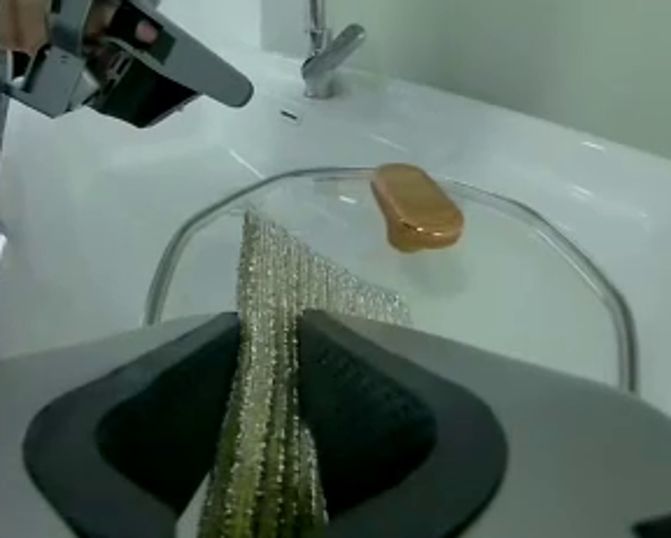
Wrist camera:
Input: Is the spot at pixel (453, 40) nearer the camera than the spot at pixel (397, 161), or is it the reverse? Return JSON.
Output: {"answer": "spot at pixel (397, 161)"}
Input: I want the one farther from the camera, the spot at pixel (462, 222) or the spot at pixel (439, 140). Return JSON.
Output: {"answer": "spot at pixel (439, 140)"}
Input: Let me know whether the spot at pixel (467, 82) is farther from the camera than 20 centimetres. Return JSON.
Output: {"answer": true}
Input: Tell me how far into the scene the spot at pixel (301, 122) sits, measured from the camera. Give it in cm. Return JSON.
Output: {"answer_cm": 48.4}
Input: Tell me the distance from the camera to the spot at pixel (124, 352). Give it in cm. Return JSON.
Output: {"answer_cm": 8.0}
